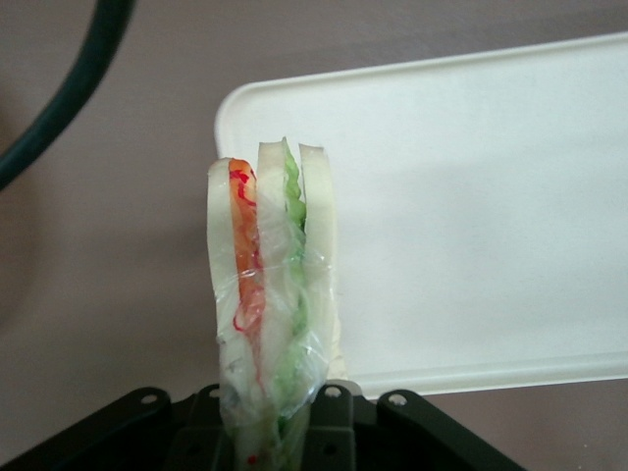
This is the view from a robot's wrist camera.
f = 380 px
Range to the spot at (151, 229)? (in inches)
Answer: 12.2 inches
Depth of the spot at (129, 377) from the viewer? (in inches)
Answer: 13.6 inches
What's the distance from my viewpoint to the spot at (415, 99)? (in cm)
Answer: 27.6 centimetres
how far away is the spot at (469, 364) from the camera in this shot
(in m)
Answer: 0.326 metres
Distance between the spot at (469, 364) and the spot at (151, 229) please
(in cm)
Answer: 29.1 centimetres
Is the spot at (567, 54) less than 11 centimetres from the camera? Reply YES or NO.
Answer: NO
